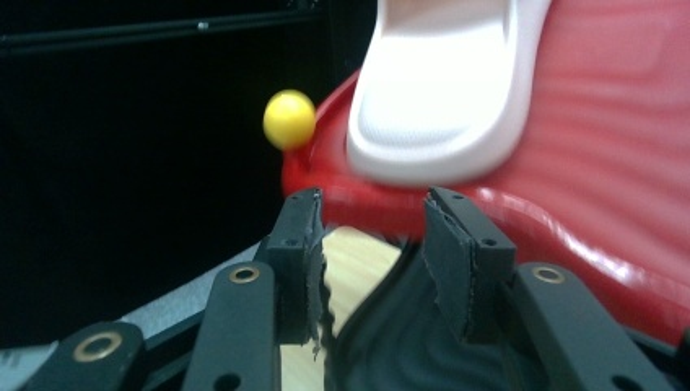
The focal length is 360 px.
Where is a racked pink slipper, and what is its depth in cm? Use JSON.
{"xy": [440, 90], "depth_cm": 18.7}
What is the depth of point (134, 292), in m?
1.160
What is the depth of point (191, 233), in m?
1.246
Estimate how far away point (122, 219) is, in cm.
108.2
